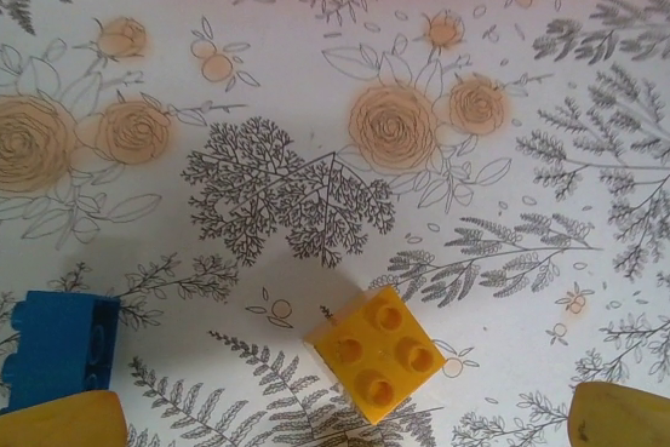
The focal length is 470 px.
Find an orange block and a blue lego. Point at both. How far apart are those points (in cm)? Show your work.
Orange block: pixel (374, 345), depth ≈ 14.7 cm
Blue lego: pixel (62, 359), depth ≈ 13.8 cm
Difference in the image plane ≈ 9.3 cm
Depth difference = 14.7 − 13.8 = 0.9 cm
Distance = √(difference in the image plane² + depth difference²) = √(9.3² + 0.9²) = 9.3 cm
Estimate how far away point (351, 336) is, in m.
0.144
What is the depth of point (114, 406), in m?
0.093
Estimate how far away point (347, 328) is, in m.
0.147
